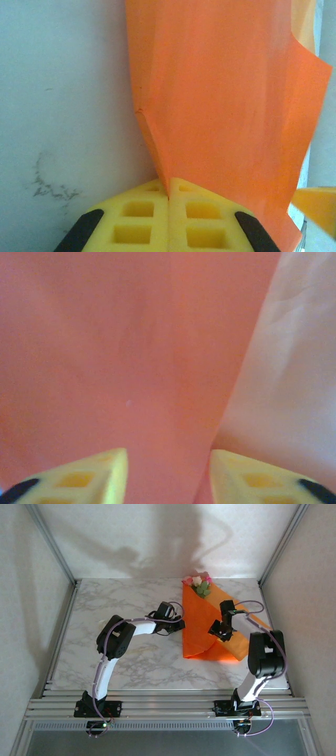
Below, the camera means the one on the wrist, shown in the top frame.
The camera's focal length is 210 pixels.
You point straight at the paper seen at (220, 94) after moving 3.0 cm to the right and 2.8 cm up.
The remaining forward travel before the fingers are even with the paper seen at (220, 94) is 4.9 cm.
